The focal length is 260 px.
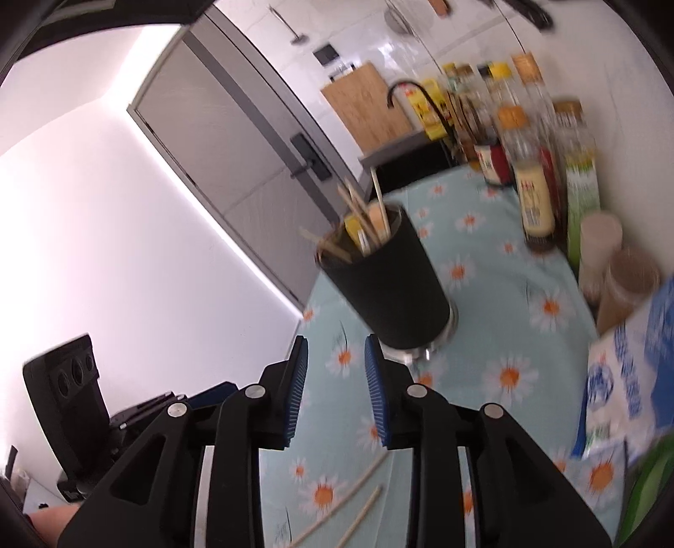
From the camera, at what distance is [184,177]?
1355mm

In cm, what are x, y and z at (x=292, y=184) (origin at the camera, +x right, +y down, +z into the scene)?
(-22.2, -50.7, 129.3)

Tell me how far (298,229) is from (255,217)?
28.0 centimetres

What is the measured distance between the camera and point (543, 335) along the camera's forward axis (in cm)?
20.9

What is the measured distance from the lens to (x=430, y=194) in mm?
578

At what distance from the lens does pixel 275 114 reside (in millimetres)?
1029

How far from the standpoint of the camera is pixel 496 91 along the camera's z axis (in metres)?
0.26

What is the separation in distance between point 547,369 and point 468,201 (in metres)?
0.38

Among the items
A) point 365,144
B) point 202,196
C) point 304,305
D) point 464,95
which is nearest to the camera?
point 464,95

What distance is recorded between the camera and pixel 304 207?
1.38 metres

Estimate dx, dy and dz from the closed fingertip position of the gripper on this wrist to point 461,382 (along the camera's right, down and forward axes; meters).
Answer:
(0.137, 0.075, 0.111)

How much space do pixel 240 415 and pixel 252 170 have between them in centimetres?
143.3

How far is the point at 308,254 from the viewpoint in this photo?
1611 mm

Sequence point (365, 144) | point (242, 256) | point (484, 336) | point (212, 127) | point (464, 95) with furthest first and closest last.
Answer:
point (242, 256) → point (212, 127) → point (365, 144) → point (464, 95) → point (484, 336)

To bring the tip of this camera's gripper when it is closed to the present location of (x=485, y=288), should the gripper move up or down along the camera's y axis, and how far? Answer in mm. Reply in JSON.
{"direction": "up", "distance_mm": 24}

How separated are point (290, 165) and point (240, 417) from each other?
132.6 cm

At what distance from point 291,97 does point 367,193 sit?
635 mm

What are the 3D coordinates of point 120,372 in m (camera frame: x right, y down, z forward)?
(-1.074, 0.464, 0.903)

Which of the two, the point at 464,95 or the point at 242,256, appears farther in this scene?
the point at 242,256

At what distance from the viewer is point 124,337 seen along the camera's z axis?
974mm

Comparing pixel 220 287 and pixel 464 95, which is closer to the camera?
pixel 464 95

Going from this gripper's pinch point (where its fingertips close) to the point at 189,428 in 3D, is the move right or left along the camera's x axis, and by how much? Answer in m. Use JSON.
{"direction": "left", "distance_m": 0.045}

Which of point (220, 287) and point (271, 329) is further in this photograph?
point (271, 329)

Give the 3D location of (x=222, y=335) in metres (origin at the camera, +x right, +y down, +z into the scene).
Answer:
(-0.694, 0.346, 1.476)

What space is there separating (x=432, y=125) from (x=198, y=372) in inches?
66.99

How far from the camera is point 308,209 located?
4.548 ft

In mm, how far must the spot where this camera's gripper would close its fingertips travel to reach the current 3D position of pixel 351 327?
288
